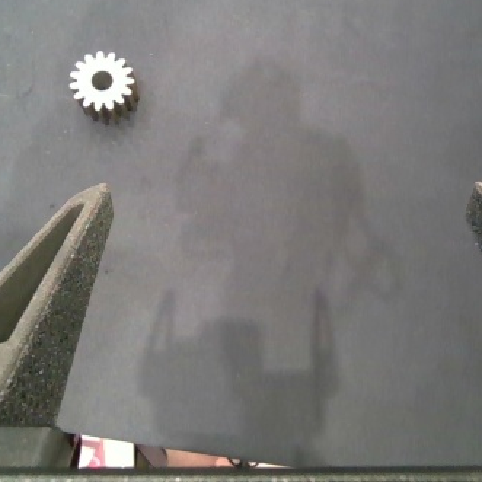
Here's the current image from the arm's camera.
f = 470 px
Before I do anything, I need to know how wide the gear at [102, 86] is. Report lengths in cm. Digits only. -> 3.9
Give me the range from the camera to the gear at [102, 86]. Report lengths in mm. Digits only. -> 328
